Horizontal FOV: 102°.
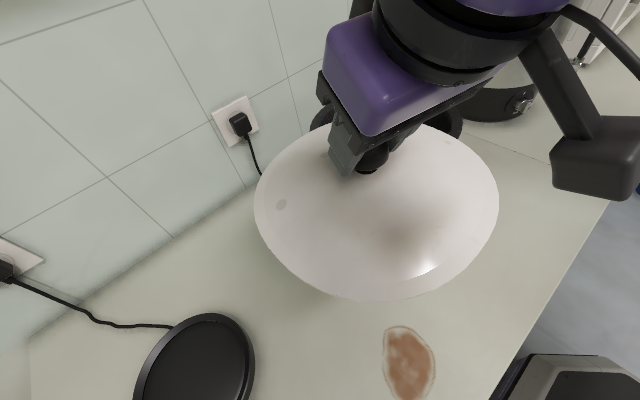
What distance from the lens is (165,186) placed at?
1.731ft

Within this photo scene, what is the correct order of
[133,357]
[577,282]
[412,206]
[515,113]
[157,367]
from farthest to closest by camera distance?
1. [577,282]
2. [515,113]
3. [133,357]
4. [157,367]
5. [412,206]

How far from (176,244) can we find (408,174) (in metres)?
0.543

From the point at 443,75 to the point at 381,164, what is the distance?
0.422ft

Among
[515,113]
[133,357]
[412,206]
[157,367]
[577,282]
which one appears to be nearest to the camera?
[412,206]

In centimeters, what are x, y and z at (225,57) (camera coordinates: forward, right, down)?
(47.9, -17.2, -26.0)

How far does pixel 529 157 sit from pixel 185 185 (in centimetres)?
76.0

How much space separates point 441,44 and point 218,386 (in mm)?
481

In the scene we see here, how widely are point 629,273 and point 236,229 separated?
1.629 m

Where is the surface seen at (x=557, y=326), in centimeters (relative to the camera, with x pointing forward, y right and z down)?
(104.8, 94.8, 50.5)

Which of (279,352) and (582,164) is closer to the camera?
(582,164)

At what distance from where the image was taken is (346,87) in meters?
0.125

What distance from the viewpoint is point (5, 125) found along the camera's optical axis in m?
0.344

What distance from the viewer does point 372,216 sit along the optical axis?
0.746 ft

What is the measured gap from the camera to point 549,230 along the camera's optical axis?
476mm

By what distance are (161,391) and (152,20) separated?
0.551m

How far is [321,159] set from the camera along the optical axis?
0.281 metres

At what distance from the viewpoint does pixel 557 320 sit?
1.061 meters

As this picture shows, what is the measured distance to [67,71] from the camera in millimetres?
356

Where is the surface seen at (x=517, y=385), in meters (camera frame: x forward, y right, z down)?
(0.810, 0.609, 0.572)

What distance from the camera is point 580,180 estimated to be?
0.104 m

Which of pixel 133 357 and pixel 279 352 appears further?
pixel 133 357

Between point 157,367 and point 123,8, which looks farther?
point 157,367
